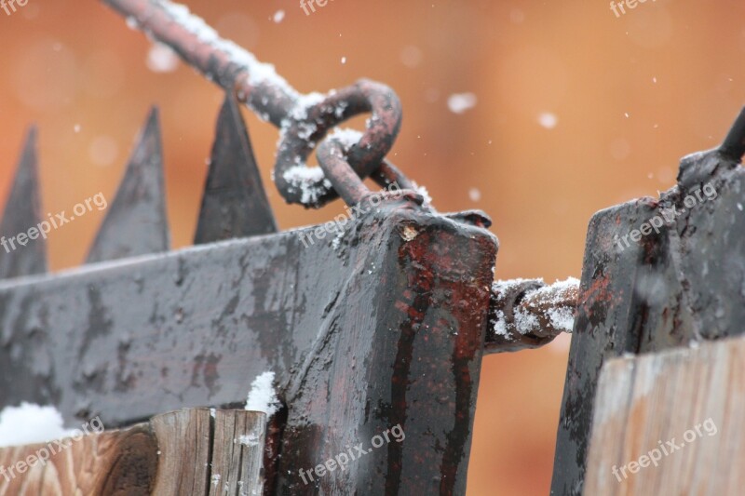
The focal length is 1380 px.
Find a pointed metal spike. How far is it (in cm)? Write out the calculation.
Location: (137, 204)
Opposite edges: (120, 258), (155, 109)
Span in the image = √((155 - 120)² + (258 - 109)²) = 153 px
Physical span ≈ 6.2 cm
Depth = focal length · physical span / span in the image = 1380 · 6.2 / 153 = 55.9 cm
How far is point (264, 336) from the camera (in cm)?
40.3
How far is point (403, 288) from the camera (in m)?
0.36
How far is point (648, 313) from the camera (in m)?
0.32
